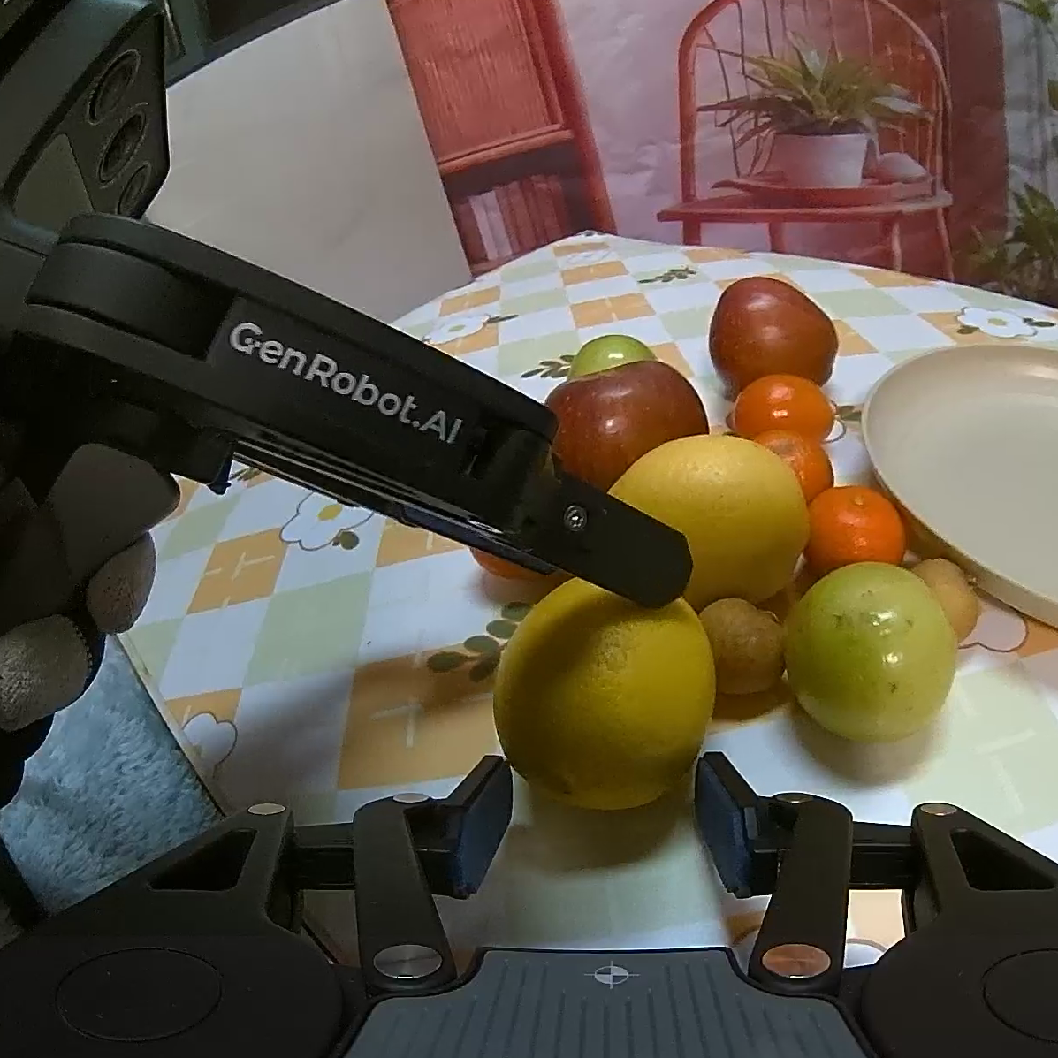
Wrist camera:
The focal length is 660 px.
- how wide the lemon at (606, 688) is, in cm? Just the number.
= 4.6
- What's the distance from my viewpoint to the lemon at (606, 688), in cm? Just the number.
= 12.8
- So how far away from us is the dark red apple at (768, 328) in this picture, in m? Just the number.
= 0.265
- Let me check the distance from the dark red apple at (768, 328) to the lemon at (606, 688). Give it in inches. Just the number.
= 8.2
